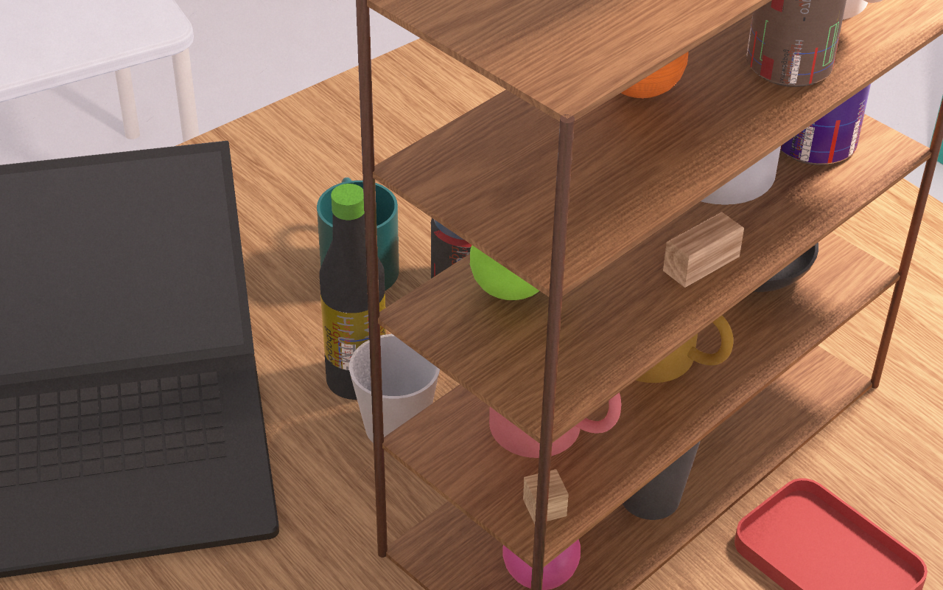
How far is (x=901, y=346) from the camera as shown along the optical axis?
1.658 meters

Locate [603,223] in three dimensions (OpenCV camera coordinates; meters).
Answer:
(0.090, -0.049, 1.125)

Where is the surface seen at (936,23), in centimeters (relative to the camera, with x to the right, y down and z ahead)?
(36.9, -21.5, 131.0)

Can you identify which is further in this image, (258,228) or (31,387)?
(258,228)

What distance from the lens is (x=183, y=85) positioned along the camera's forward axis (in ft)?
8.687

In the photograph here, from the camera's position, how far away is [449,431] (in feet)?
4.486

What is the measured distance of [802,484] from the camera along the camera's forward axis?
150.8 cm

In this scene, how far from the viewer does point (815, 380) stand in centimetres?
161.4

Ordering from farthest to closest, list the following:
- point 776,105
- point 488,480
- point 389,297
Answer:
point 389,297, point 488,480, point 776,105

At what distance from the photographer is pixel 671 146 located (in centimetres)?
118.9

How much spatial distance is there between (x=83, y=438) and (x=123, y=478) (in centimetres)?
6.5

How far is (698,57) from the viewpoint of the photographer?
127.1 centimetres

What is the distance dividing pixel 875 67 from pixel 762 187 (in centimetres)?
15.0

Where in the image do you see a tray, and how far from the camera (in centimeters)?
(824, 544), 146.9 centimeters

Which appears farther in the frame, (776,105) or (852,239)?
(852,239)

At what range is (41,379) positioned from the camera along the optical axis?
5.222 feet

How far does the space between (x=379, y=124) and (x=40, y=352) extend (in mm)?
517

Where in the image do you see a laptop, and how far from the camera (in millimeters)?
(127,362), 1603 millimeters

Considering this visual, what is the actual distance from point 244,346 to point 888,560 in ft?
2.099
